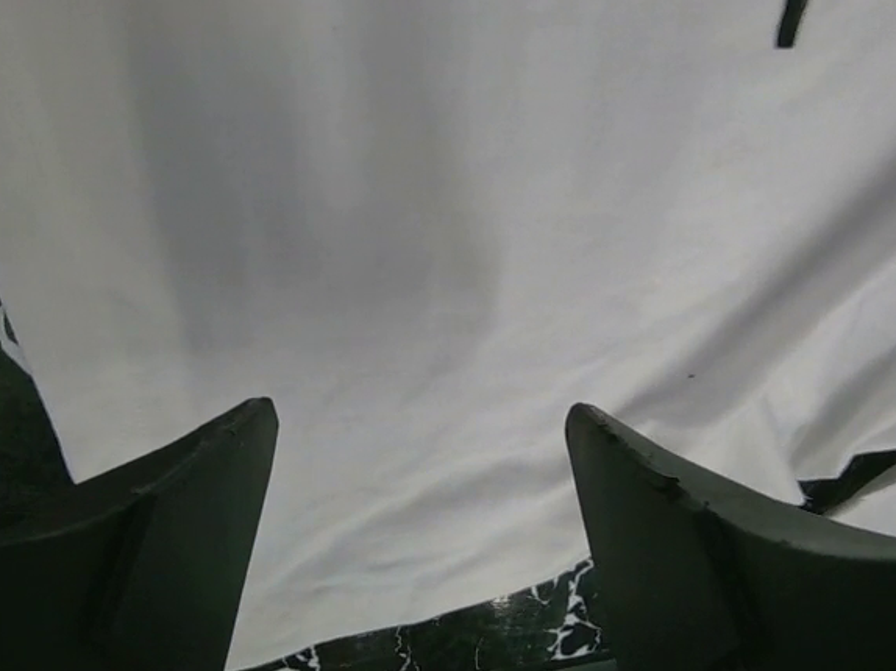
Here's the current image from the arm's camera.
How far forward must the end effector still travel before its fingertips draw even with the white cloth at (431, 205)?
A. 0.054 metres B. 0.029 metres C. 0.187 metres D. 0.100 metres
A
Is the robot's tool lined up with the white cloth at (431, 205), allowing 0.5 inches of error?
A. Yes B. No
B
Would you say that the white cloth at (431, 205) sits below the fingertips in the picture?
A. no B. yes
A
